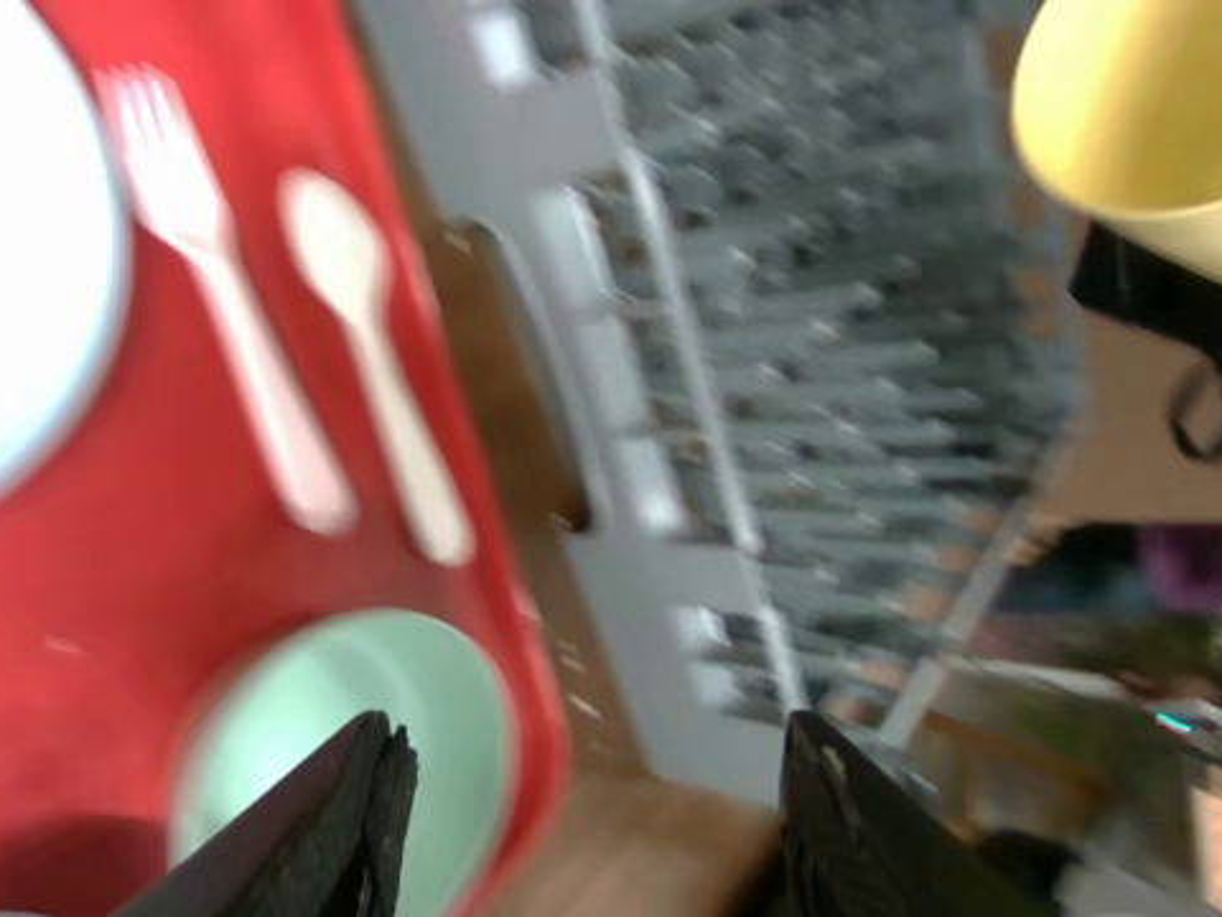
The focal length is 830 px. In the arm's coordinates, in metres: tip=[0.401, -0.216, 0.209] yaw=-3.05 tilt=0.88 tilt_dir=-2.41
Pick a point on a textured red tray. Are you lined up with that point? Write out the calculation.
Textured red tray: at (3, 663)
Going straight down, the gripper lands at: (101, 577)
Error right in the image ~ -0.024 m
Error up in the image ~ -0.023 m
Image right, in the arm's axes = (cos(yaw), sin(yaw)) = (cos(-3.05), sin(-3.05)) = (-0.996, -0.091)
Image up, in the arm's axes = (-sin(yaw), cos(yaw)) = (0.091, -0.996)
Move = error right * image right + error up * image up = -0.024 * (-0.996, -0.091) + (-0.023) * (0.091, -0.996) = (0.022, 0.025) m
Goal = tip + move = (0.401, -0.216) + (0.022, 0.025) = (0.423, -0.191) m
Distance to move = sqrt(0.022**2 + 0.025**2) = 0.033 m
Lined up (within 0.02 m)? 0.033 >= 0.02, so no
